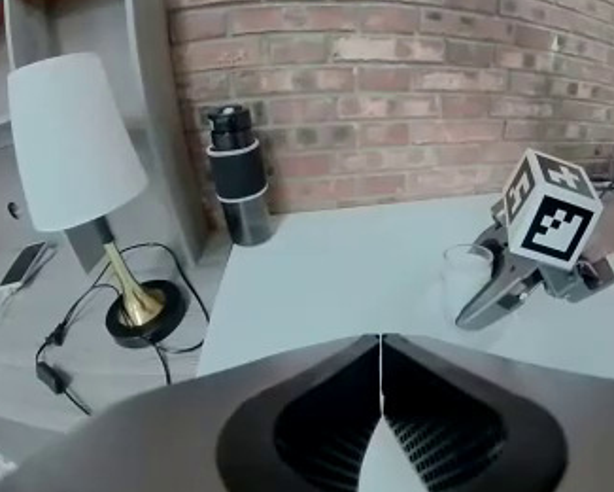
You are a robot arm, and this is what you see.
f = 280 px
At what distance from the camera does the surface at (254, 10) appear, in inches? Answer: ~16.4 inches
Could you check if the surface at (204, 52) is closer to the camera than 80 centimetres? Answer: yes
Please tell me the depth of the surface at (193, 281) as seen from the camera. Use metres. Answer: ~0.527 metres
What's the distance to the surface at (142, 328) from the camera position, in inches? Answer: ~16.3 inches
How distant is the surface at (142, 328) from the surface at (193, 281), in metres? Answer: ~0.132 metres
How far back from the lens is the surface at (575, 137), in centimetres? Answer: ~52.9 centimetres
